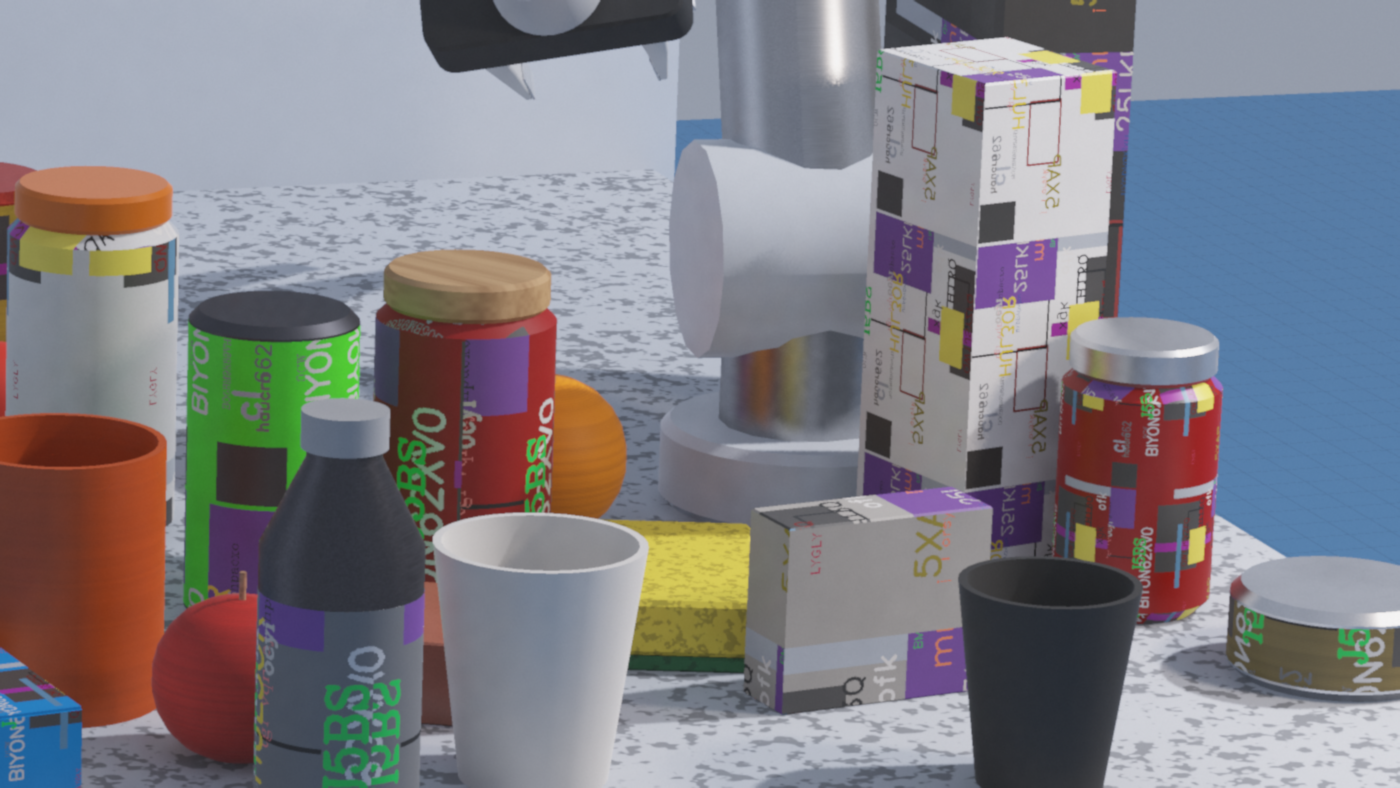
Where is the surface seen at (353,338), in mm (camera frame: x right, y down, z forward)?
(-132, -21, 2287)

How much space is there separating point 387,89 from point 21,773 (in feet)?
3.342

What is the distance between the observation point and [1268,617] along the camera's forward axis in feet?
7.447

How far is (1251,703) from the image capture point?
89.06 inches

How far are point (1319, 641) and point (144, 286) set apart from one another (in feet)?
1.603

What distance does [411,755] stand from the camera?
6.700 ft

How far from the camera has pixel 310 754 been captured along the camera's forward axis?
2.026 metres

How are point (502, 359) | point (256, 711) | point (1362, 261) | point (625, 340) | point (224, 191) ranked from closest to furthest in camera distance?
1. point (256, 711)
2. point (502, 359)
3. point (625, 340)
4. point (224, 191)
5. point (1362, 261)

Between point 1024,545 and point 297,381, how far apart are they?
31.5cm

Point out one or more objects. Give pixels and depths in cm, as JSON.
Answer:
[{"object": "jar", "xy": [94, 299], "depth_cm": 236.9}, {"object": "mug", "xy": [84, 557], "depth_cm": 216.1}]

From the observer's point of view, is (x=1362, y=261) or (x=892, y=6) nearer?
(x=892, y=6)

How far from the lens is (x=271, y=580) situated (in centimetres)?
202.1

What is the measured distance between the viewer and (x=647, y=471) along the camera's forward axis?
254.7 cm

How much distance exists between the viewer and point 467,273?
2336mm

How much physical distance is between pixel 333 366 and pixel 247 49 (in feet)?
2.518

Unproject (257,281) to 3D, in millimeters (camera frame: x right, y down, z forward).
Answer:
(-211, -54, 2849)

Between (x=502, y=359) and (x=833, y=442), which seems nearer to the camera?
(x=502, y=359)

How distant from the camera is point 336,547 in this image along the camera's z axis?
79.10 inches
